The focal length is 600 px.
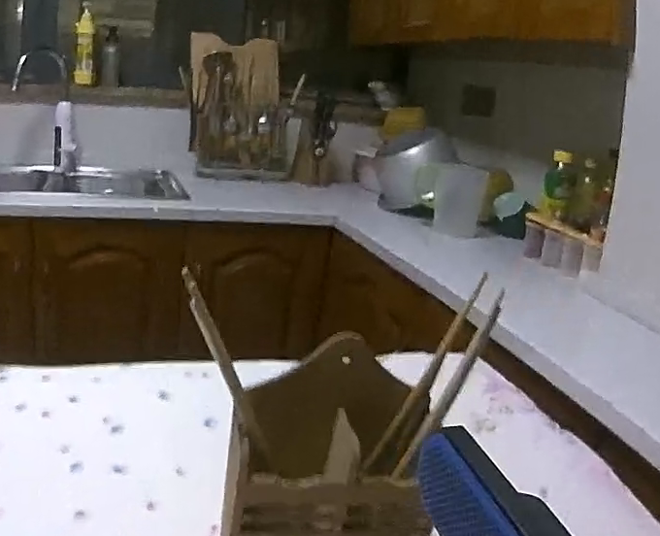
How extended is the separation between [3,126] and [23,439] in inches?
55.79

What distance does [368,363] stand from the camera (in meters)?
0.409

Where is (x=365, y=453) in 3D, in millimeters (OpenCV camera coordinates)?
(30, 134, 426)

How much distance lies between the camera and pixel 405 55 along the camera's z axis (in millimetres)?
2164

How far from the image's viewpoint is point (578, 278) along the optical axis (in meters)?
1.146

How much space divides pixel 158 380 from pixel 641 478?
0.566 m

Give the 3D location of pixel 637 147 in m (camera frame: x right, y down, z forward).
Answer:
(0.575, -0.208, 0.980)

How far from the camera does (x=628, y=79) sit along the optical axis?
0.981m

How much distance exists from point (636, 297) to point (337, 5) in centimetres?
151.6

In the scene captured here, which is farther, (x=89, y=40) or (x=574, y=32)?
(x=89, y=40)

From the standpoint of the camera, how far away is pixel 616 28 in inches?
36.89

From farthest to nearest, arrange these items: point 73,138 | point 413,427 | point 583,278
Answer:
1. point 73,138
2. point 583,278
3. point 413,427

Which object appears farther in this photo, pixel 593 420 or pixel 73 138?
pixel 73 138

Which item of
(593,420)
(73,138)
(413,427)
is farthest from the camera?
(73,138)

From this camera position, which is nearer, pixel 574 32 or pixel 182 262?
pixel 574 32

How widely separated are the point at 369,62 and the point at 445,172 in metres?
0.898

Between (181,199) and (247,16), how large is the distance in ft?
2.866

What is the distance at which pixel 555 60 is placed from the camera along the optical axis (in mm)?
1409

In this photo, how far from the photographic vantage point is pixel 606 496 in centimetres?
55.4

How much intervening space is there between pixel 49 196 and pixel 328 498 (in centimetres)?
113.5

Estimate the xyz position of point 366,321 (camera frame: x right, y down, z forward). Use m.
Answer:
(0.081, 0.115, 1.302)

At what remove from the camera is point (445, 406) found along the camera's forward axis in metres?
0.405

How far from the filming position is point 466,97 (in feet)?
6.095
